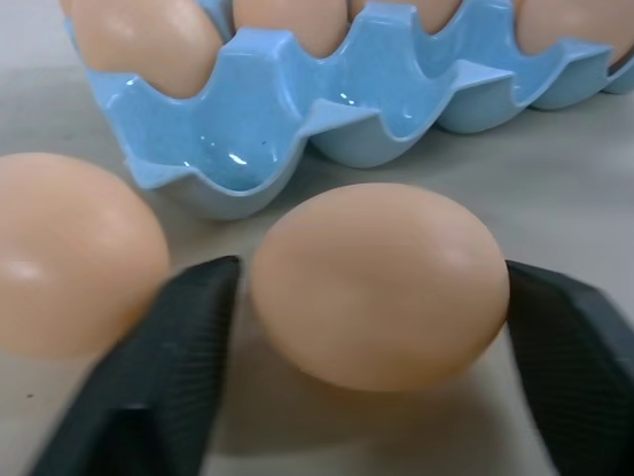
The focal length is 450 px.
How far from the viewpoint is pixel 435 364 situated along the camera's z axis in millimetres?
80

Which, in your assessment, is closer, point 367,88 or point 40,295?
point 40,295

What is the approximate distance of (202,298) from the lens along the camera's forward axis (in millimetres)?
81

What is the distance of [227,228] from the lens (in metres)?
0.134

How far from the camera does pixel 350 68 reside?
0.511ft

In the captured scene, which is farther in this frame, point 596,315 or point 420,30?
point 420,30

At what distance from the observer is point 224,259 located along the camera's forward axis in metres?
0.097

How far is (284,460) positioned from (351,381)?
0.020 meters

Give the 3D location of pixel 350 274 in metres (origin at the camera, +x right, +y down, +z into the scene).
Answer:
(0.006, 0.007, 0.081)

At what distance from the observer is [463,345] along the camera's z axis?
0.080 m

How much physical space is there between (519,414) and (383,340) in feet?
0.120

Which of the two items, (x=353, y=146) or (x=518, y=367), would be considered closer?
(x=518, y=367)

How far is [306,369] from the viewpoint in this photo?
0.284 ft

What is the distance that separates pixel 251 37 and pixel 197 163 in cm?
4.3

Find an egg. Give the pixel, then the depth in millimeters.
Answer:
[381, 286], 79 millimeters

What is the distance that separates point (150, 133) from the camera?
0.428 ft

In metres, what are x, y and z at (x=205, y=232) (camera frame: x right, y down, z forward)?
(-0.032, -0.002, 0.133)

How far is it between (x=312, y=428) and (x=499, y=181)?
0.105 meters
